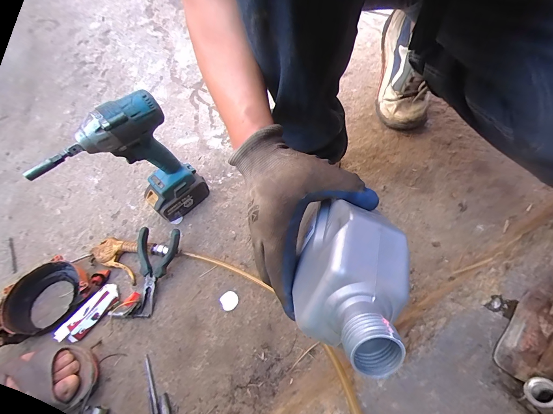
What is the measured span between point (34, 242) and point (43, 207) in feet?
0.308

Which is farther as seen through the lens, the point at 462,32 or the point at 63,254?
the point at 63,254

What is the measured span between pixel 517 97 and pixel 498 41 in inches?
2.94

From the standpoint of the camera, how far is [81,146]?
1.278 feet

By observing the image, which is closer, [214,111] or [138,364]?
[138,364]

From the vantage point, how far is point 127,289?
1.686 ft

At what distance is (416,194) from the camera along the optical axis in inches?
20.52

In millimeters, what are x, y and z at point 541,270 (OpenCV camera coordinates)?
(320, 76, 328)

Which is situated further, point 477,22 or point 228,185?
point 228,185

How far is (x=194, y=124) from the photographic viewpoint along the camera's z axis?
729 millimetres

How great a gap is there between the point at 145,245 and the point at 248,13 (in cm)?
43.6

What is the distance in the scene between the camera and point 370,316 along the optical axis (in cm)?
15.9

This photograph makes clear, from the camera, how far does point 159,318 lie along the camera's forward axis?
48.1 centimetres

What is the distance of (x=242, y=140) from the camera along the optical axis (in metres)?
0.272

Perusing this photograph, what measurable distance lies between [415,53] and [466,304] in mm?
430

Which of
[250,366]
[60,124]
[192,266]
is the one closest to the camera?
[250,366]

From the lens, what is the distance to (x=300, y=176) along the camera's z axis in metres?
0.235

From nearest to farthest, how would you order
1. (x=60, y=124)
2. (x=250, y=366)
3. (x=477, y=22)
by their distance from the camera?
(x=477, y=22) < (x=250, y=366) < (x=60, y=124)

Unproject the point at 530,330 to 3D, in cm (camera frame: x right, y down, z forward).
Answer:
(27.3, 13.3, 29.1)

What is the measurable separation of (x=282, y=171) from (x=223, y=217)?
343mm

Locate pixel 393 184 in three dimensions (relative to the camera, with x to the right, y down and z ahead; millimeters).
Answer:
(231, -44, 534)

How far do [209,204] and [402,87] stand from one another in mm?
480

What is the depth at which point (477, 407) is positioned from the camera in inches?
10.80
